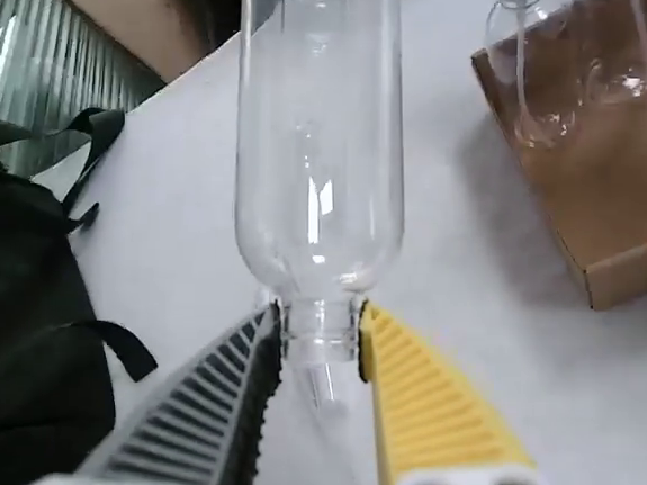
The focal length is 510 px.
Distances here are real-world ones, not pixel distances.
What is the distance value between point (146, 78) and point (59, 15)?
0.233 m

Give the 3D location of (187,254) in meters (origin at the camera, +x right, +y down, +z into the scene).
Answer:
(-0.118, 0.011, 0.439)

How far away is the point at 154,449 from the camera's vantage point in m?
0.084

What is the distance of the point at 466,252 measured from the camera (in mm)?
313

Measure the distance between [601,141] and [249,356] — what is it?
10.99 inches

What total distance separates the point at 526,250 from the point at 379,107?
0.197m

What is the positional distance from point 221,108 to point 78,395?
0.296 m

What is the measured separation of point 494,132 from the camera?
0.344 metres

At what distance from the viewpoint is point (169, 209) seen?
482 millimetres

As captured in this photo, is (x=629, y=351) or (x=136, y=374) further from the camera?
(x=136, y=374)

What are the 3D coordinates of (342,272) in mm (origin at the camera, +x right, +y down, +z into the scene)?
(5, 8, 131)

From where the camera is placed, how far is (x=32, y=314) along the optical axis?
1.382 feet

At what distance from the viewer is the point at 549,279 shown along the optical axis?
0.282 m

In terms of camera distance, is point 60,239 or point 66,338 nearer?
point 66,338

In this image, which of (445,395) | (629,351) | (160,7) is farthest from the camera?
(160,7)

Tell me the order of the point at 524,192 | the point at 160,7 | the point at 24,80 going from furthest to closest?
the point at 160,7
the point at 24,80
the point at 524,192

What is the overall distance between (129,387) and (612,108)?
38.8cm

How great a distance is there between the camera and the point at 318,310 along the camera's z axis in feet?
0.425

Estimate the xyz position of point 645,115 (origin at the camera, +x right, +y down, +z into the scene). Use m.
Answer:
(0.188, -0.074, 0.296)

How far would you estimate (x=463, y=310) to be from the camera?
29.8 centimetres

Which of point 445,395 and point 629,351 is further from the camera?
point 629,351

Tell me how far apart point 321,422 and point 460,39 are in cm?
30.2

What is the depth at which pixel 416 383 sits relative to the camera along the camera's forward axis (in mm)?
102
